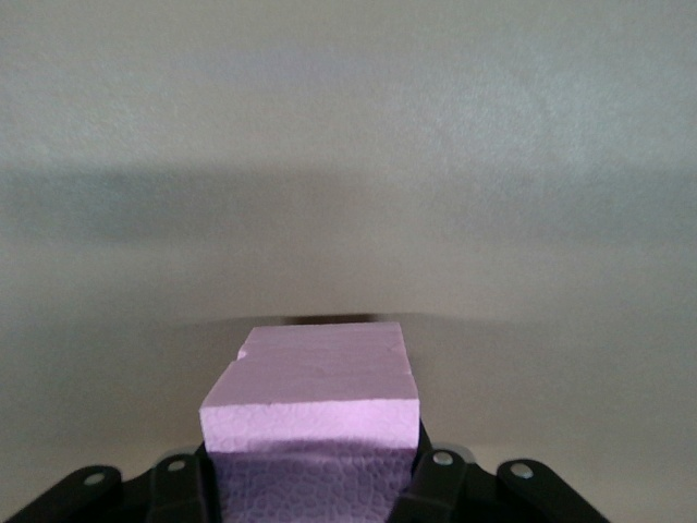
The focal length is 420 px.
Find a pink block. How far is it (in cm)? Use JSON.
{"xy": [310, 418], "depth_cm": 10.9}
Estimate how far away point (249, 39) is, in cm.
15.9
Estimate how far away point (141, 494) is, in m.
0.11
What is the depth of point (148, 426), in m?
0.20
